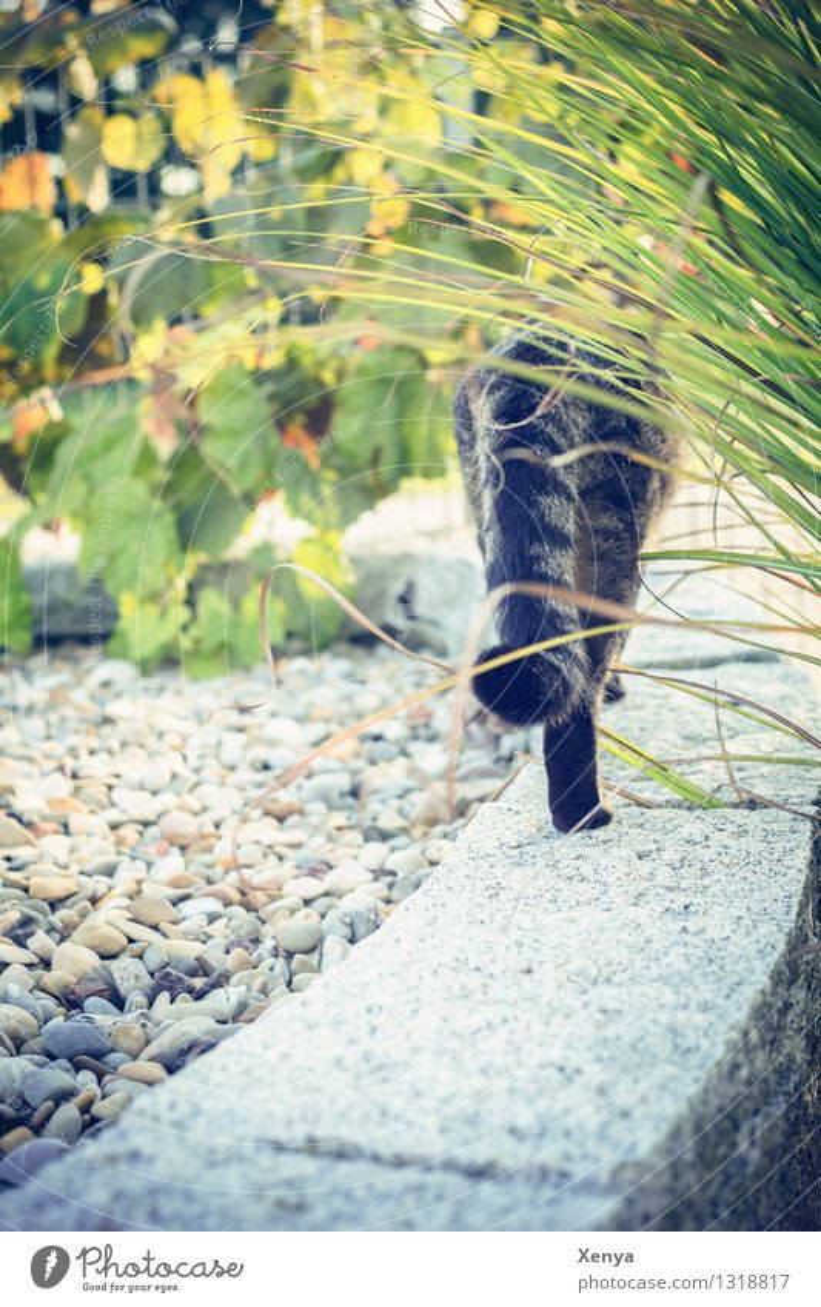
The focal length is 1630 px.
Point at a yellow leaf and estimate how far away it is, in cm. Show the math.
Position in the image: (208, 125)
Endpoints: (190, 74), (227, 193)
Span in pixels = sqrt((227 - 190)^2 + (193 - 74)^2) = 125 px
Actual span: about 10.9 cm
Distance from the camera = focal length * actual span / span in pixels = 1630 * 10.9 / 125 = 142.1 cm
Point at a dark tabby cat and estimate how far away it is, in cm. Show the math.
Position in the image: (558, 545)
Endpoints: (544, 337), (567, 827)
Span in pixels = sqrt((567 - 544)^2 + (827 - 337)^2) = 491 px
Actual span: about 29.8 cm
Distance from the camera = focal length * actual span / span in pixels = 1630 * 29.8 / 491 = 98.9 cm
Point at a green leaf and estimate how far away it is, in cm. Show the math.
Position in the image: (237, 427)
Endpoints: (222, 368), (254, 491)
Span in pixels = sqrt((254 - 222)^2 + (491 - 368)^2) = 127 px
Actual span: about 12.5 cm
Distance from the camera = focal length * actual span / span in pixels = 1630 * 12.5 / 127 = 160.4 cm
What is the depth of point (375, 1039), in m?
0.833
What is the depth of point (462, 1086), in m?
0.804
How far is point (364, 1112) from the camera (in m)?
0.791
